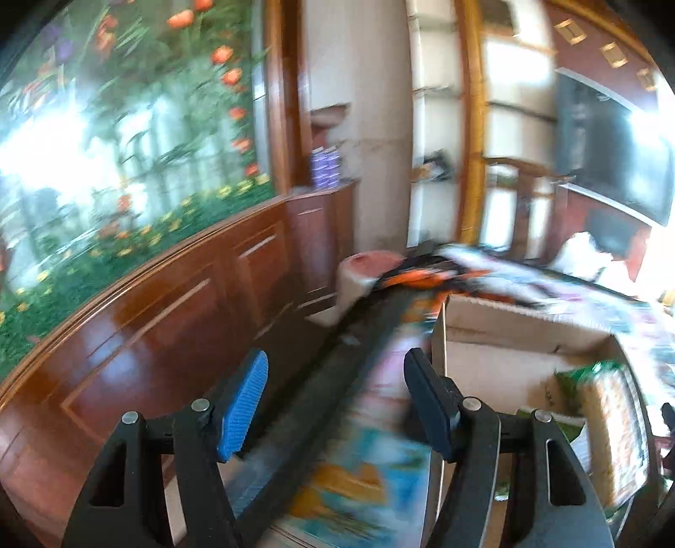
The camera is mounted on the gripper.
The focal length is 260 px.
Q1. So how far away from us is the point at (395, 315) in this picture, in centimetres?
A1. Around 36.7 centimetres.

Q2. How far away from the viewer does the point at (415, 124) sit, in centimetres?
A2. The camera is 112.3 centimetres from the point at (415, 124).

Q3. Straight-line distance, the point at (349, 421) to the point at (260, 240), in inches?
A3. About 38.1 inches.

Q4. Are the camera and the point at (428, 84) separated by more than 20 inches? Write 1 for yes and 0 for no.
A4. 1

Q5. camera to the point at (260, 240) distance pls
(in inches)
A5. I'd estimate 42.4 inches.

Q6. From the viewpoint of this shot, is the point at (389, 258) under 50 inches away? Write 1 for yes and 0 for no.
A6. 1

